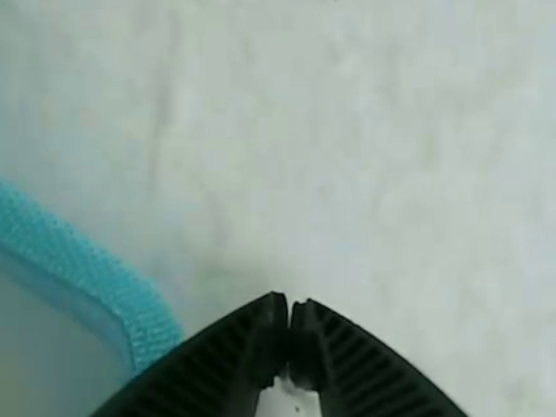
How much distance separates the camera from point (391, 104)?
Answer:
~0.170m
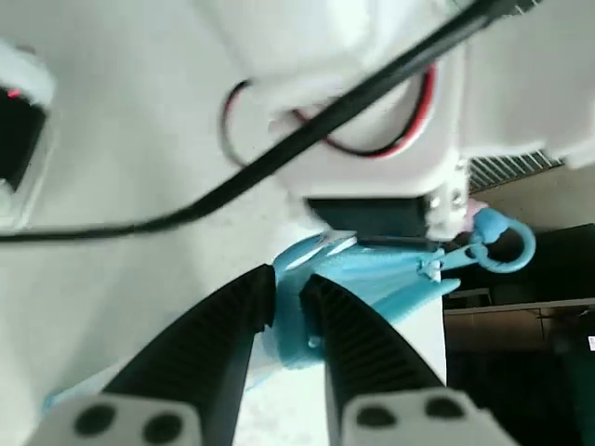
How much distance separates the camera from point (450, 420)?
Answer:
~0.071m
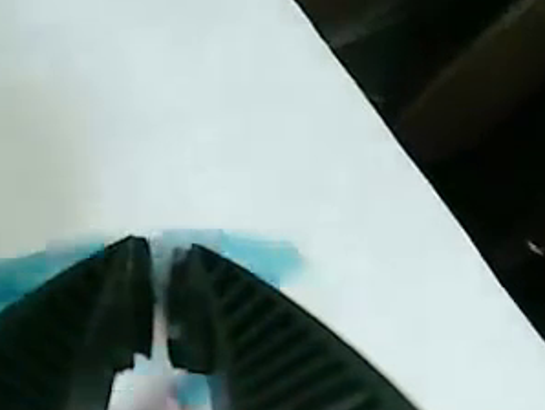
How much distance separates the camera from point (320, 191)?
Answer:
~0.462m
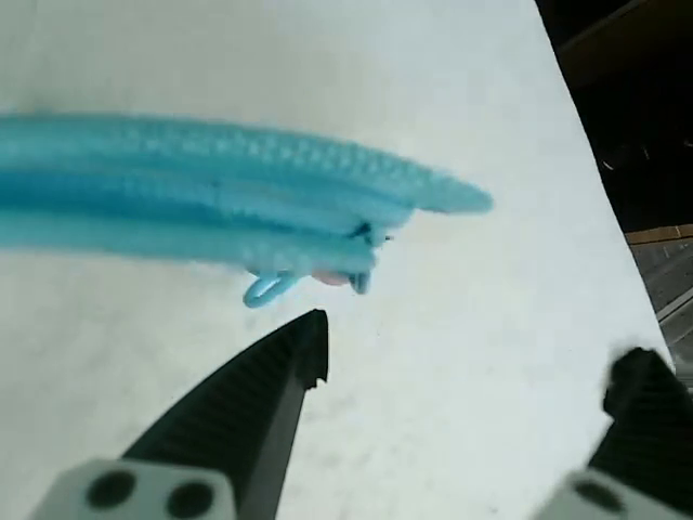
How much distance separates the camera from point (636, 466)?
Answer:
~0.084m
